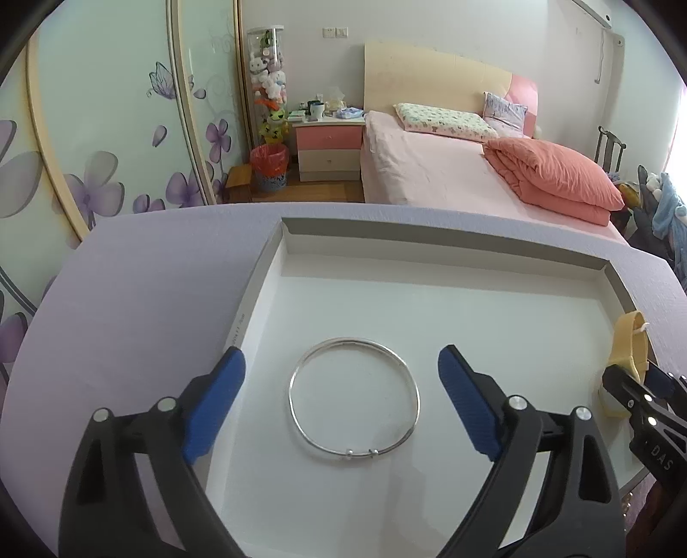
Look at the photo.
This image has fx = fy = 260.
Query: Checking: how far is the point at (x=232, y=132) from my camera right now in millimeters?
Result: Approx. 1465 mm
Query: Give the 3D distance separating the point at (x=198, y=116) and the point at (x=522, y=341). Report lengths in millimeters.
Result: Approx. 1512 mm
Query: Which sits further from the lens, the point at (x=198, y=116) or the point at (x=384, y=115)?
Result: The point at (x=384, y=115)
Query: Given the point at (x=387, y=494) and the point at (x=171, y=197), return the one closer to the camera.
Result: The point at (x=387, y=494)
